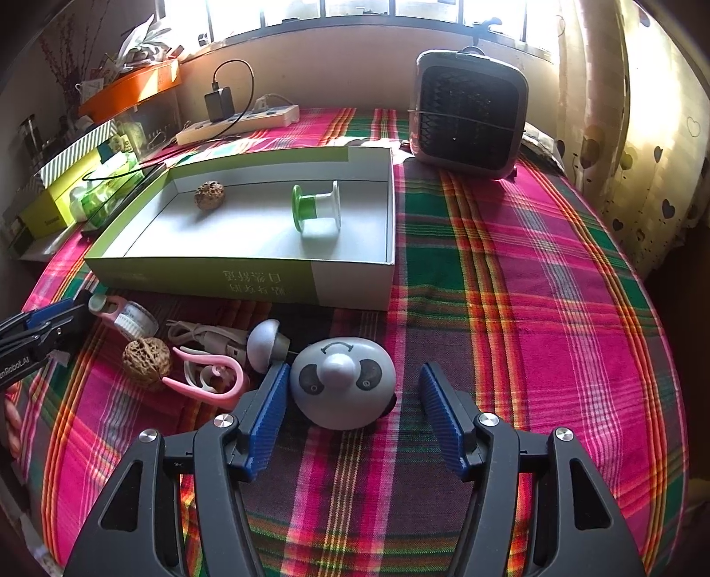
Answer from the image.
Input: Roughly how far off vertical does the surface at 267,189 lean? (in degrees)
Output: about 86°
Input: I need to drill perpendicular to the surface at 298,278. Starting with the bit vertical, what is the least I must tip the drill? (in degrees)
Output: about 90°
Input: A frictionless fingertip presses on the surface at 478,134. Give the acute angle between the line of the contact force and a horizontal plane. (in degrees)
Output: about 3°
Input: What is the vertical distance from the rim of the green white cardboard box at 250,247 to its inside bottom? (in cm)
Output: about 3.5 cm
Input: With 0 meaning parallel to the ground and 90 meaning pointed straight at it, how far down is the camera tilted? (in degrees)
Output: about 50°
